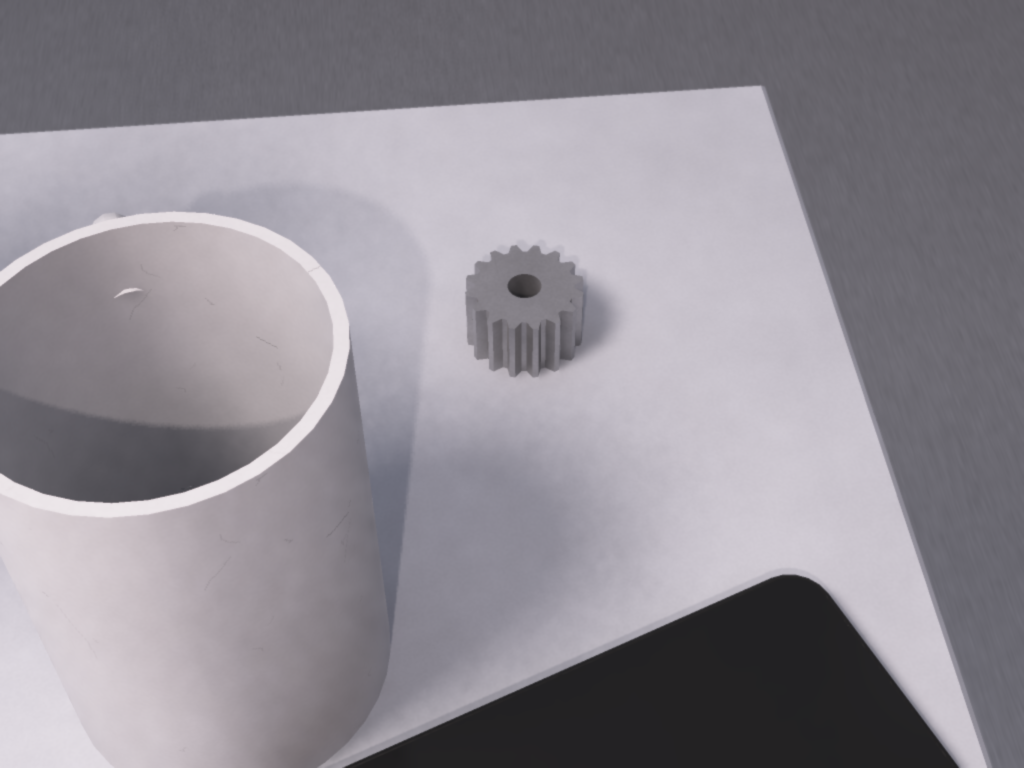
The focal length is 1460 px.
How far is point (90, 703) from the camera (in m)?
0.310
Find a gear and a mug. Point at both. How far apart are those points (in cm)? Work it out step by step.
Gear: pixel (524, 310), depth ≈ 40.3 cm
Mug: pixel (222, 568), depth ≈ 26.6 cm
Offset in the image plane ≈ 7.8 cm
Depth offset = 40.3 − 26.6 = 13.7 cm
Distance = √(offset in the image plane² + depth offset²) = √(7.8² + 13.7²) = 15.8 cm
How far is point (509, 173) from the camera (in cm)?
47.2
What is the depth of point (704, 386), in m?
0.411
